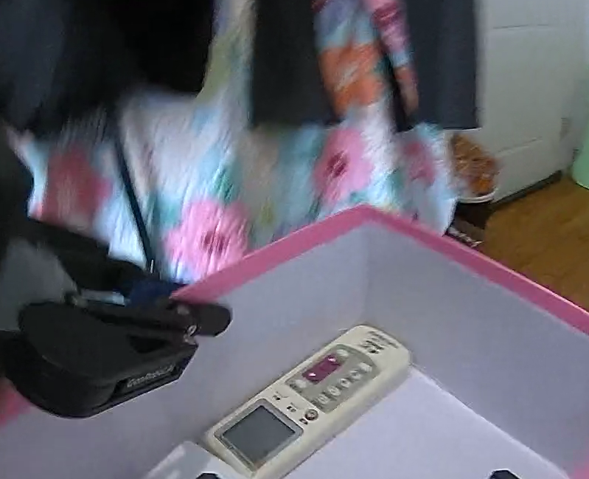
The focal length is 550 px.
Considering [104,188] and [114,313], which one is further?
[104,188]

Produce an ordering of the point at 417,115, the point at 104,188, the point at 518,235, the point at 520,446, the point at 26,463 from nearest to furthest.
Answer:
1. the point at 26,463
2. the point at 520,446
3. the point at 104,188
4. the point at 417,115
5. the point at 518,235

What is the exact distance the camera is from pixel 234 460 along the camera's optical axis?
30.2 cm

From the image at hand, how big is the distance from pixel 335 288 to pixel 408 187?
0.903m

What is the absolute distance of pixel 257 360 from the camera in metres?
0.350

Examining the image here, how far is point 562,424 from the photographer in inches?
10.67

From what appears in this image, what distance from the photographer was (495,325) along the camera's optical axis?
29.4cm

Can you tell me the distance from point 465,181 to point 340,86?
77.3 cm

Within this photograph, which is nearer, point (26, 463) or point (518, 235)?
point (26, 463)

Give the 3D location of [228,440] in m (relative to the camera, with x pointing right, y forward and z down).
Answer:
(-0.042, 0.317, 0.119)

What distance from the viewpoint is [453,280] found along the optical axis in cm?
31.2

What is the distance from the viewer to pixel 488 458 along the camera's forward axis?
301mm

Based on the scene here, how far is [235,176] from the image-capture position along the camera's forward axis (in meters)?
0.931

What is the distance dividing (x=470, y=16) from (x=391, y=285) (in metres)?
0.708

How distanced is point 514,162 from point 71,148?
1.745m

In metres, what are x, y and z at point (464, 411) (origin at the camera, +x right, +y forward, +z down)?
(0.110, 0.335, 0.110)

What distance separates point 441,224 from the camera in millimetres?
1314

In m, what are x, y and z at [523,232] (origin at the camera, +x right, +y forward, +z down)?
(0.836, 1.925, -0.050)

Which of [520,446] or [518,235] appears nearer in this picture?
[520,446]

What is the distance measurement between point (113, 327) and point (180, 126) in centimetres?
69.7

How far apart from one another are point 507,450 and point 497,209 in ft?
6.252

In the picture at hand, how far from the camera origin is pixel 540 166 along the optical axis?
220.8 cm

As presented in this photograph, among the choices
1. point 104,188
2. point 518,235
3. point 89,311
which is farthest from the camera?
point 518,235
